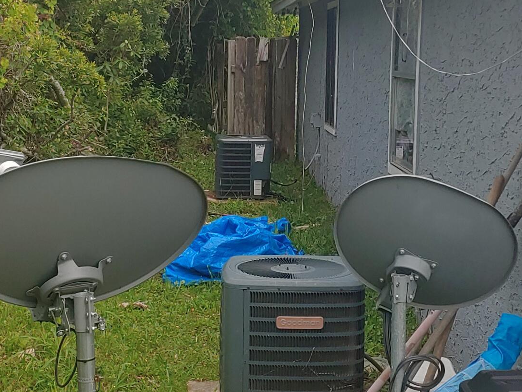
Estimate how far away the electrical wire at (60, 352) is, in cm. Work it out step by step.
Opposite edges: (64, 333), (64, 387)
Physical size ≈ 16.1 cm
Apparent size = 387 − 333 = 54 px
Focal length ≈ 1040 px
Depth = focal length × physical size / apparent size = 1040 × 16.1 / 54 = 310.1 cm
